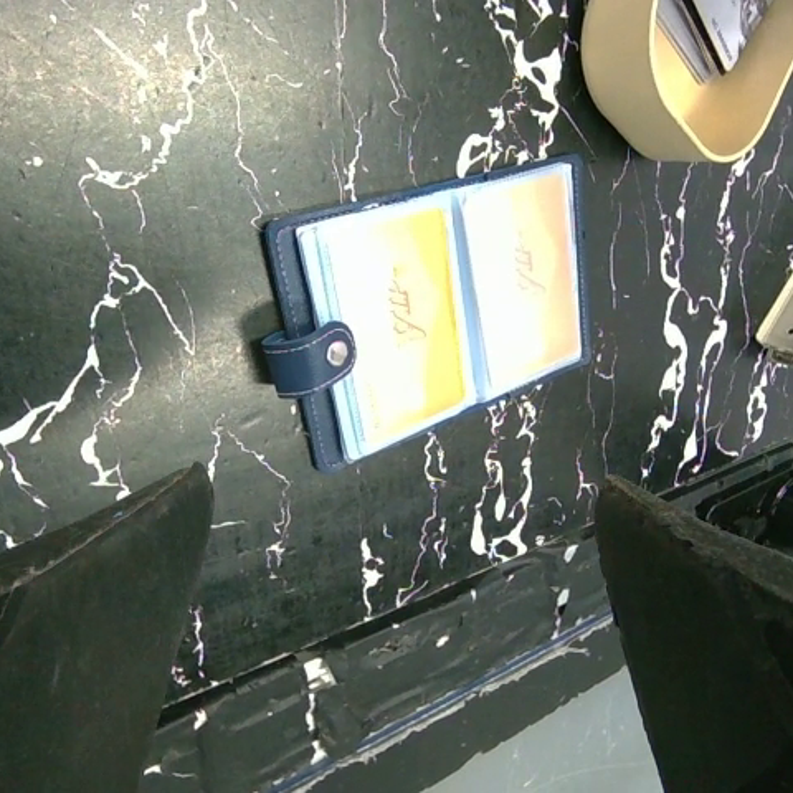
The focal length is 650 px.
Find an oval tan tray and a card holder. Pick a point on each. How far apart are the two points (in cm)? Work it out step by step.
Oval tan tray: at (671, 116), depth: about 26.9 cm
Card holder: at (432, 301), depth: about 26.6 cm
Difference in the image plane: about 12.8 cm
Depth difference = 26.9 - 26.6 = 0.3 cm
Straight-line distance = sqrt(difference in the image plane^2 + depth difference^2) = sqrt(12.8^2 + 0.3^2) = 12.8 cm
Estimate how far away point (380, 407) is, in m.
0.265
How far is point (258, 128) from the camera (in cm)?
22.0
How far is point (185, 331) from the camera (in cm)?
22.5
